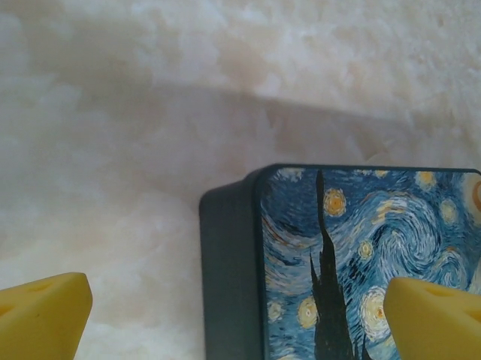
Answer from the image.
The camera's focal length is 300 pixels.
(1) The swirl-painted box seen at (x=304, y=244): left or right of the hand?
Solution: right
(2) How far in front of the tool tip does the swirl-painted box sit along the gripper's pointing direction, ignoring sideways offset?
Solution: 1.3in
